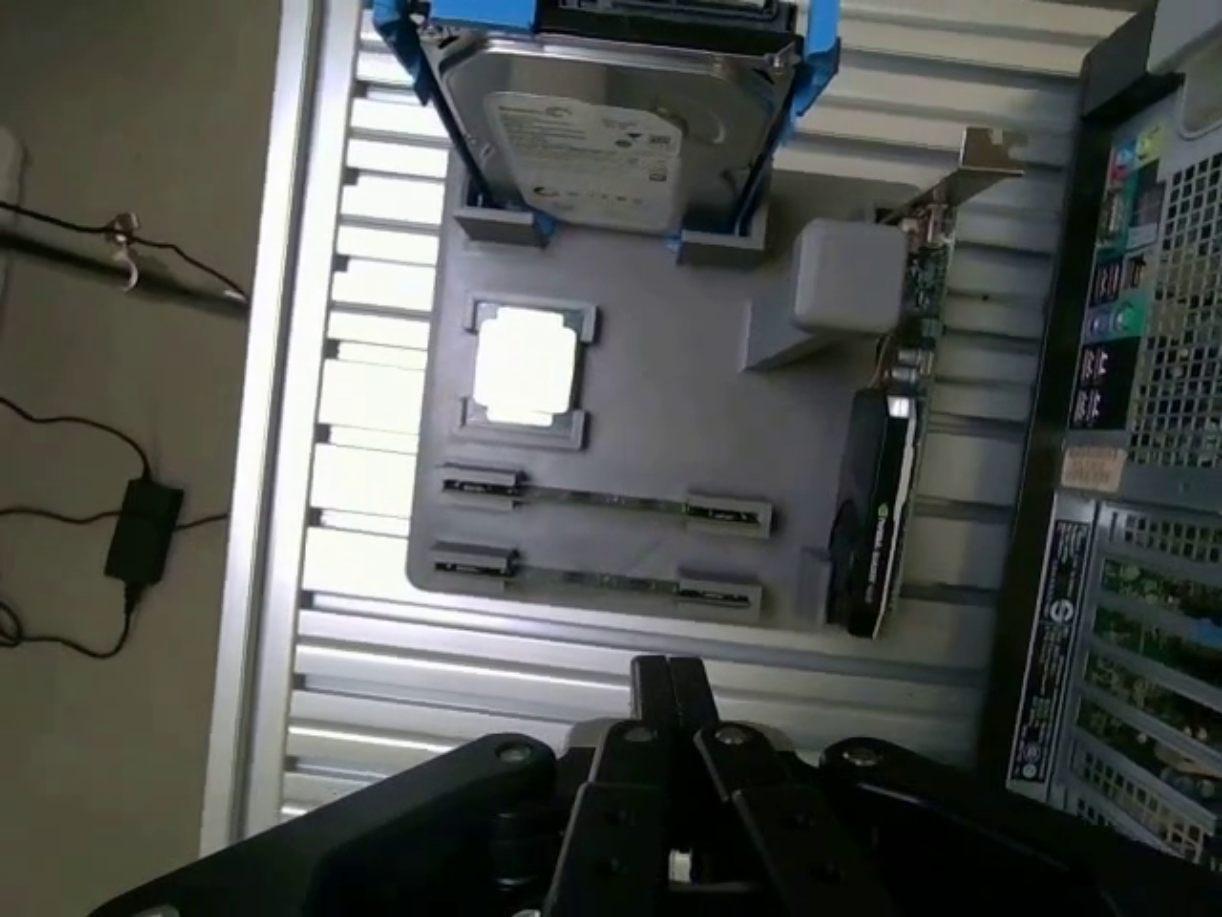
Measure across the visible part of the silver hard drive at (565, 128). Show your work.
Real size: about 9.6 cm
Edge pixels: (458, 115), (761, 153)
Size in the image = sqrt((761 - 458)^2 + (153 - 115)^2) = 305 px
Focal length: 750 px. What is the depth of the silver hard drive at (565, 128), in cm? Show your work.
Distance = focal length * real size / size in the image = 750 * 9.6 / 305 = 23.6 cm
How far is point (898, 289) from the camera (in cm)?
20.0
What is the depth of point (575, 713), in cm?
35.5
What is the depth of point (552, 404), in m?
0.33
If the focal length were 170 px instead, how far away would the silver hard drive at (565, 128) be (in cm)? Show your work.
Distance = focal length * real size / size in the image = 170 * 9.6 / 305 = 5.4 cm
